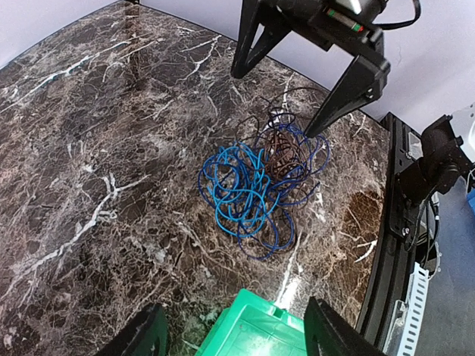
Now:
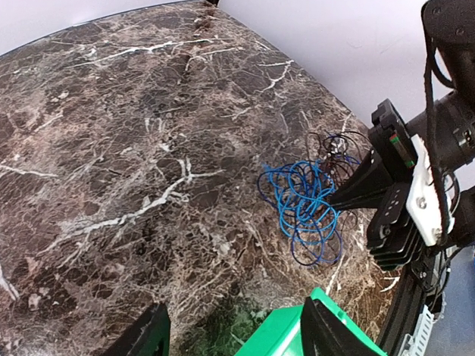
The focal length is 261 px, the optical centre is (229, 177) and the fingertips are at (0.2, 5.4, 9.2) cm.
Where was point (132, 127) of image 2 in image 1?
[56, 157]
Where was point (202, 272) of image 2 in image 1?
[142, 285]
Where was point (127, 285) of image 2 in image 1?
[76, 310]
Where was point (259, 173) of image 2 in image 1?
[187, 167]
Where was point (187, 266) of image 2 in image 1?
[126, 282]
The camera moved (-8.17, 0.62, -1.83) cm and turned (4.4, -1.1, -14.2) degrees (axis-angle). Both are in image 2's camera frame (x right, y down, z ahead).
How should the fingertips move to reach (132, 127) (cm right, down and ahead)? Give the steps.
Same point in image 1: (56, 157)
Lens distortion: too large to triangulate
Depth by eye ≈ 30.2 cm
Right of the camera ≈ -12.1 cm
Down from the camera ≈ -6.2 cm
Offset = (right, down, depth) − fingertips = (-12.1, -6.2, 30.2) − (0.2, 5.4, 9.2) = (-12.3, -11.6, 21.0) cm
Between the fingers? no
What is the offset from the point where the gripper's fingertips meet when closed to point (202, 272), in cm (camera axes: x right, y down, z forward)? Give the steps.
Same point in image 1: (142, 285)
Lens distortion: too large to triangulate
Depth by eye ≈ 24.7 cm
Right of the camera ≈ -2.7 cm
Down from the camera ≈ 9.4 cm
Offset = (right, down, depth) − fingertips = (-2.7, 9.4, 24.7) − (0.2, 5.4, 9.2) = (-2.9, 4.0, 15.5) cm
Between the fingers? no
